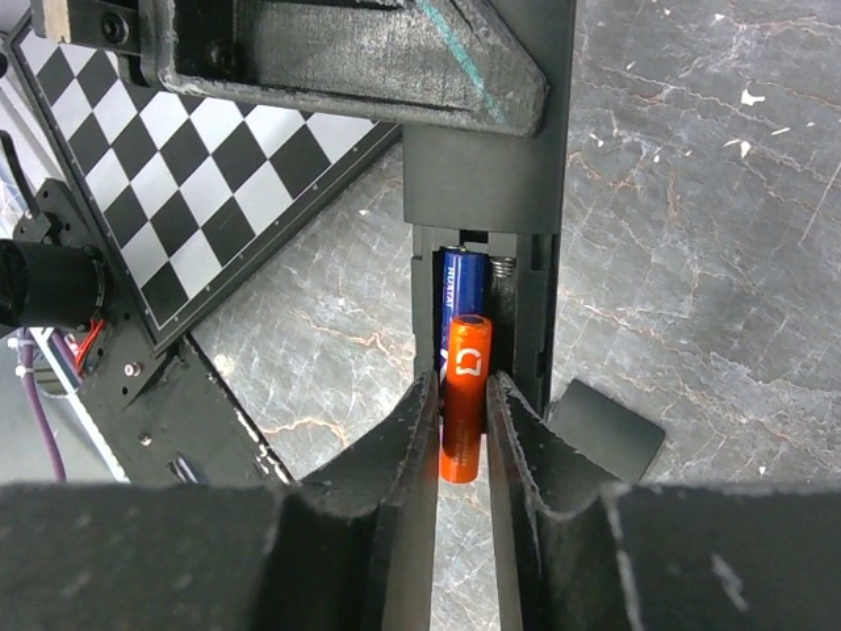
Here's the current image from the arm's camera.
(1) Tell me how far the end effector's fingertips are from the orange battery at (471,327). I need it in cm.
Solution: The gap is 2.3 centimetres.
